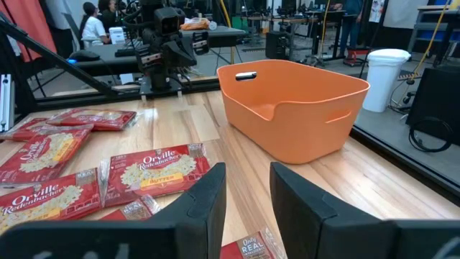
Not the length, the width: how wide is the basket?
about 23.9 cm
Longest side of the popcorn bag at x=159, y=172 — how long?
about 15.5 cm
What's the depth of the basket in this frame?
about 32.2 cm
